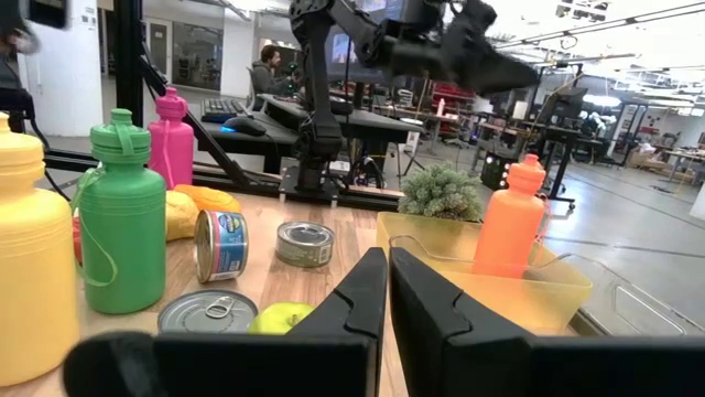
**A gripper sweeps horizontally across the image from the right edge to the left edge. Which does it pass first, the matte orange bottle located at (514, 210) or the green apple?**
the matte orange bottle

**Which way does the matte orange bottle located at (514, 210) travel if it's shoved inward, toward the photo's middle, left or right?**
left

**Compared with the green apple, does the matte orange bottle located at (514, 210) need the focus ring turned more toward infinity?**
yes

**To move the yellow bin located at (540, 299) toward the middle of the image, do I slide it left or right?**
left

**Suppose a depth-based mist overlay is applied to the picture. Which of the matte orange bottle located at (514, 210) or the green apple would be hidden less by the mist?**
the green apple

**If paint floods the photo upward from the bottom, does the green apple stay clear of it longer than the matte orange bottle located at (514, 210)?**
no

